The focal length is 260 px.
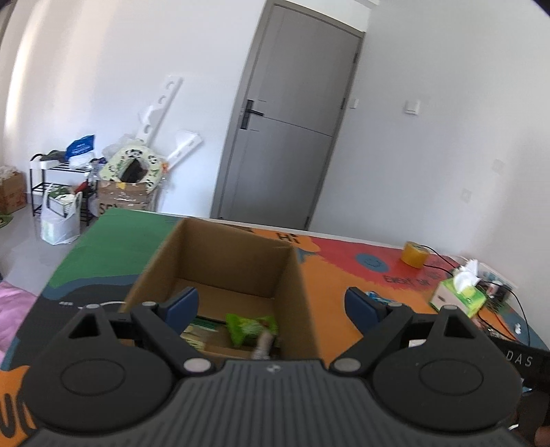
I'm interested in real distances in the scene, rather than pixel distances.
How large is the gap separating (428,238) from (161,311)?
1182 millimetres

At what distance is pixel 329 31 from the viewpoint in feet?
5.048

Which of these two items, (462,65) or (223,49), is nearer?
(462,65)

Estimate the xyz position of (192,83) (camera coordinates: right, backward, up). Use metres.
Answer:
(-0.567, -1.528, 1.030)

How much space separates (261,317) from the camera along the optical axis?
31.6 centimetres

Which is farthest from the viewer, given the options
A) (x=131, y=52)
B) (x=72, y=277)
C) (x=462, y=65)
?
(x=131, y=52)

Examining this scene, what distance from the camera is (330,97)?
180.0cm

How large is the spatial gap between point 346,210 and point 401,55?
1144 mm

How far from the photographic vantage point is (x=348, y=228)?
5.458 ft

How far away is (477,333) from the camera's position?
66 mm

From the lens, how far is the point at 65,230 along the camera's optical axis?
1.272m

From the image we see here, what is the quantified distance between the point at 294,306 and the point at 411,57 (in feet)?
5.307

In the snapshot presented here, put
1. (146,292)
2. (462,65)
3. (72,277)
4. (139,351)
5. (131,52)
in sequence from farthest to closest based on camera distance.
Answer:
1. (131,52)
2. (462,65)
3. (72,277)
4. (146,292)
5. (139,351)

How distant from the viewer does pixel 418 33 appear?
3.341 feet

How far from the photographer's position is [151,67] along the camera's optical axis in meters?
1.394

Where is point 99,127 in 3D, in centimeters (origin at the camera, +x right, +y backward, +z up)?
(-128.9, -147.1, 76.4)

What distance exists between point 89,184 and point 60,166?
13.51 inches

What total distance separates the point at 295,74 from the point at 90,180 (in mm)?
1660

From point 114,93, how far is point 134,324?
1.995 m

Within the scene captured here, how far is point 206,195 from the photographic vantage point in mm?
1914

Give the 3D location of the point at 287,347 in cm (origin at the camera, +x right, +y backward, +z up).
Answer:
(1.5, -24.0, -11.9)

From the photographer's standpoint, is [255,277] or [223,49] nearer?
[255,277]

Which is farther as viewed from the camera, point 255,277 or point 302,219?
point 302,219
